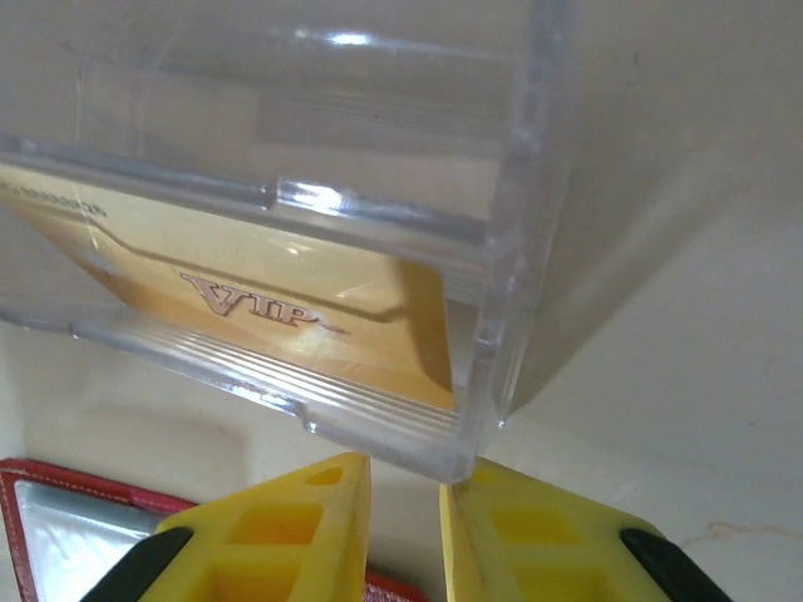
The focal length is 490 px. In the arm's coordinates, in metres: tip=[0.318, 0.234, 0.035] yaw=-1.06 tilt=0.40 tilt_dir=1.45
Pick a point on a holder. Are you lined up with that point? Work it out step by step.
Holder: pixel (50, 483)
Spot straight below the gripper: (435, 427)
Error right in the picture ≈ -0.130 m
Error up in the picture ≈ -0.043 m
Picture right, in the arm's axes = (cos(yaw), sin(yaw)) = (cos(-1.06), sin(-1.06)) = (0.489, -0.872)
Picture up, in the arm's axes = (-sin(yaw), cos(yaw)) = (0.872, 0.489)
Move = error right × picture right + error up × picture up = -0.130 × (0.489, -0.872) + (-0.043) × (0.872, 0.489) = (-0.101, 0.092) m
Target = tip + move = (0.318, 0.234) + (-0.101, 0.092) = (0.217, 0.326) m
Length of the move = √((-0.101)² + 0.092²) = 0.137 m
Lined up (within 0.02 m)? 0.137 ≥ 0.02, so no
